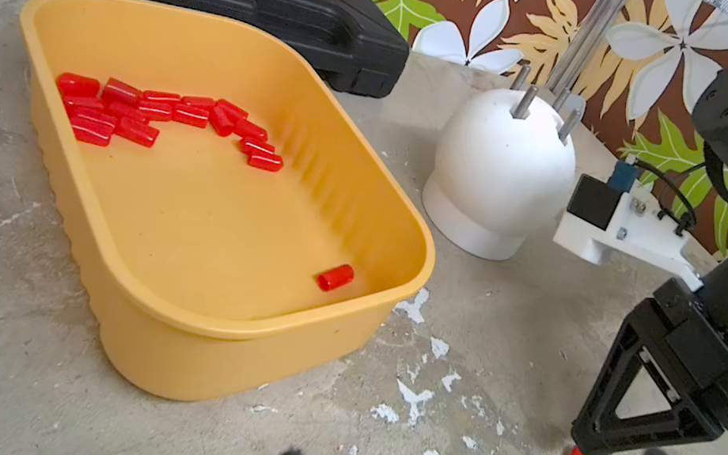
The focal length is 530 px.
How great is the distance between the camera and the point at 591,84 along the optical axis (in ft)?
2.960

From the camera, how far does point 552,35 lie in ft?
2.855

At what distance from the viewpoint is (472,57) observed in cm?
82.9

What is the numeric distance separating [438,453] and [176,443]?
0.416 feet

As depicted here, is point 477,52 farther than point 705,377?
Yes

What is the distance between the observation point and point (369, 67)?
0.520 metres

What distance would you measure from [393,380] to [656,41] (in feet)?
2.512

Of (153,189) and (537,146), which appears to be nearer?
(153,189)

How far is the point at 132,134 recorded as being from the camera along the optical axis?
36.2cm

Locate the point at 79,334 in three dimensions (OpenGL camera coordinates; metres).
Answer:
(-0.119, -0.042, -0.271)

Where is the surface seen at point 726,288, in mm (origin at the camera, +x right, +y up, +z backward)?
(183, -30, -240)

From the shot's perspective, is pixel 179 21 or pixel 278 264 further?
pixel 179 21

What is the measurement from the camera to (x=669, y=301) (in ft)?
0.799

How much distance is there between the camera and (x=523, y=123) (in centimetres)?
38.3

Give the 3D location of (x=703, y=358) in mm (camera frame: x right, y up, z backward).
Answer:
(160, -59, -229)

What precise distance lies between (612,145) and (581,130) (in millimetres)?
97

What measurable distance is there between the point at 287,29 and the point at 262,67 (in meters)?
0.089

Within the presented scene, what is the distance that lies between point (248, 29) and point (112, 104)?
0.099m

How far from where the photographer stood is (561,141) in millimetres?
387

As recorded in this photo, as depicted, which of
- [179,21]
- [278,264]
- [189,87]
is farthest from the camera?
[189,87]

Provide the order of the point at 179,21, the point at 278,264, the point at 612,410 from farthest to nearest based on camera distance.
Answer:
the point at 179,21, the point at 278,264, the point at 612,410

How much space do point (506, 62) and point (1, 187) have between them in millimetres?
740

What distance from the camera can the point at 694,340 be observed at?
23.3cm
